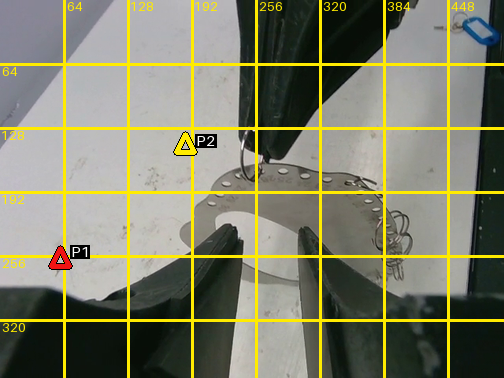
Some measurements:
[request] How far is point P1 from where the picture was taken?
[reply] The camera is 42.4 centimeters from point P1.
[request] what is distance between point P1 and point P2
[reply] My estimate is 20.2 centimeters.
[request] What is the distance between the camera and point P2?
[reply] 44.3 centimeters, roughly.
